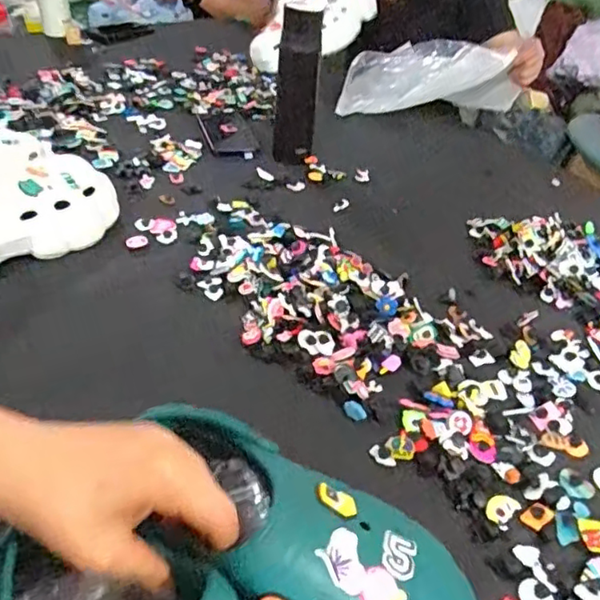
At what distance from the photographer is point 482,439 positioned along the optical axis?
1.754 ft

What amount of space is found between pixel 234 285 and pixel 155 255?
0.381ft

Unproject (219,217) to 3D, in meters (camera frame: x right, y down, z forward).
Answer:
(-0.109, -0.113, 0.803)

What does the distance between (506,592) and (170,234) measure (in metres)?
0.548

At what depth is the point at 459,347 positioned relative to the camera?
0.634 meters

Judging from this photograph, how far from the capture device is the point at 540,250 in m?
0.752

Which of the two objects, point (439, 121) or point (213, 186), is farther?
point (439, 121)

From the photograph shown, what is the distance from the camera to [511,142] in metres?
2.686

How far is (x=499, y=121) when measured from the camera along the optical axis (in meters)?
2.598

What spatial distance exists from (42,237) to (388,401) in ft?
1.390

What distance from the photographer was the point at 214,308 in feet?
2.173

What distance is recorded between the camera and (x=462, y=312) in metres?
0.682

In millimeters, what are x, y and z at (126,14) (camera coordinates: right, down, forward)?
(-500, -824, 1694)

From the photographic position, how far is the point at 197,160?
3.056 feet

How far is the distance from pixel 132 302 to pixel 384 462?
330 millimetres

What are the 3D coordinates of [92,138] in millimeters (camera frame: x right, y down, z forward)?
(-337, -262, 966)

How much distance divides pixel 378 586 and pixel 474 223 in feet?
2.042

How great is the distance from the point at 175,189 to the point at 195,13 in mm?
1103

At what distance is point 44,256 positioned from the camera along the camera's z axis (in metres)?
0.691

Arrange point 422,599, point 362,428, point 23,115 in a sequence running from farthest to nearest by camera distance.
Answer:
point 23,115 → point 362,428 → point 422,599

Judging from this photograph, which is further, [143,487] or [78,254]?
[78,254]

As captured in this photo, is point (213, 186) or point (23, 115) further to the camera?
point (23, 115)

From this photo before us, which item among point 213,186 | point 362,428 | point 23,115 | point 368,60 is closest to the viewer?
point 362,428
